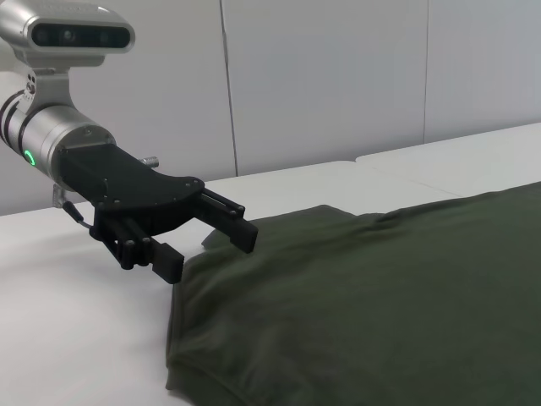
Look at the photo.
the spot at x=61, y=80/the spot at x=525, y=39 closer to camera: The spot at x=61, y=80.
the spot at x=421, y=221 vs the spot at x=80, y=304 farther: The spot at x=421, y=221.
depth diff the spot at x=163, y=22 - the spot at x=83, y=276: 0.256 metres.
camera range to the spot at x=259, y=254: 0.501 metres.
